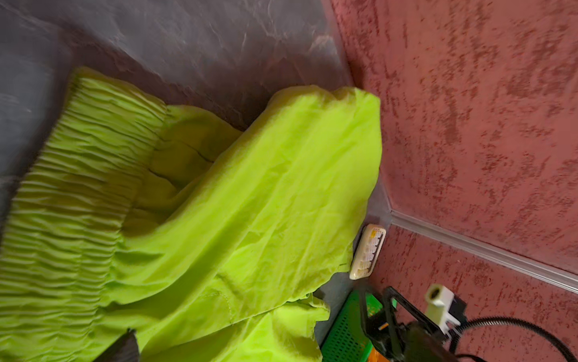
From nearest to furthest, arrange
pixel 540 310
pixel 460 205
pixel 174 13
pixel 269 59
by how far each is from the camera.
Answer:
pixel 174 13
pixel 269 59
pixel 460 205
pixel 540 310

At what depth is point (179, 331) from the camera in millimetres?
224

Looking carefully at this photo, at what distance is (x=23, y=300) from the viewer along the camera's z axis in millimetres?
123

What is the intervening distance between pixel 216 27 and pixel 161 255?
0.150 meters

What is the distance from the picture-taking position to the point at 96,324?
0.486 feet

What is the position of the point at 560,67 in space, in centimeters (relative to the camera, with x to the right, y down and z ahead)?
(25.0, -9.7, 27.0)

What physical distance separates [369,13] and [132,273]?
0.331 m

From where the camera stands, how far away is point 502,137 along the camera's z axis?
383 mm

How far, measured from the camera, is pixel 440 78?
0.346 metres

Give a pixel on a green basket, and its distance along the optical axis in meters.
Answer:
(341,360), 0.580 meters

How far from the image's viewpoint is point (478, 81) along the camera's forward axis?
1.067 ft

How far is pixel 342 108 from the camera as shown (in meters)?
0.295

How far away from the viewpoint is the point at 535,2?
23.6cm

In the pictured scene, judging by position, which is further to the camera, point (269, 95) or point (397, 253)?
point (397, 253)

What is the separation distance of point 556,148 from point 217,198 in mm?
420

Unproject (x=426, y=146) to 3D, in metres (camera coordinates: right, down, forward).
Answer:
(0.236, -0.055, 0.486)

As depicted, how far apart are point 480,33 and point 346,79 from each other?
0.145 m

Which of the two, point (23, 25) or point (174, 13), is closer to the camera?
point (23, 25)
